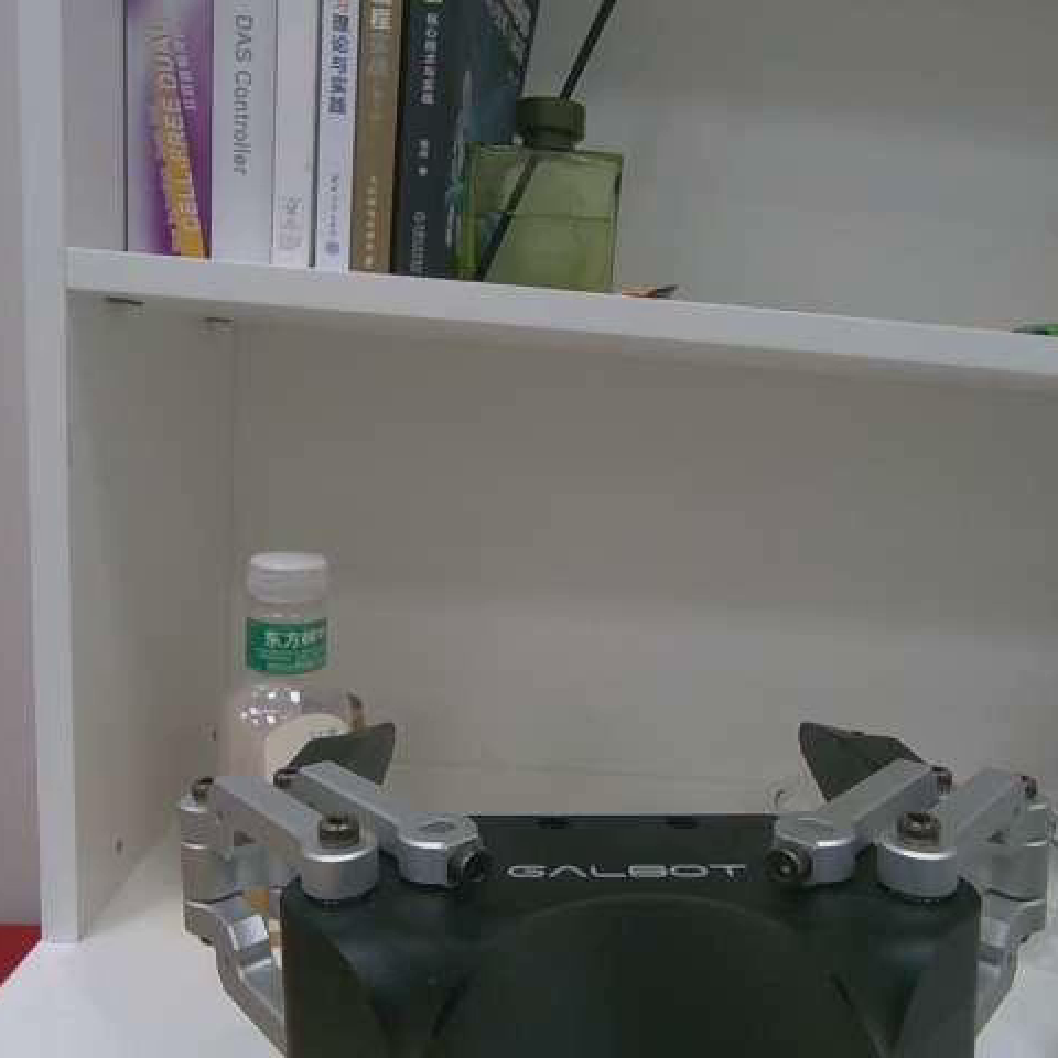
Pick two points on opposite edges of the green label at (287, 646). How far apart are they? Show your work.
Real size ≈ 3.9 cm
Edges: (247, 646), (327, 646)
Size in pixels = 327 - 247 = 80 px
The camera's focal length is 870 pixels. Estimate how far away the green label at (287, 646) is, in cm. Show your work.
Depth = focal length * real size / size in pixels = 870 * 3.9 / 80 = 42.4 cm
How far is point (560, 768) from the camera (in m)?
0.693
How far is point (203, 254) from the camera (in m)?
0.444
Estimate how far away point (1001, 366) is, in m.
0.424
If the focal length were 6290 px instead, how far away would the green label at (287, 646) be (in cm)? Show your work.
Depth = focal length * real size / size in pixels = 6290 * 3.9 / 80 = 306.6 cm
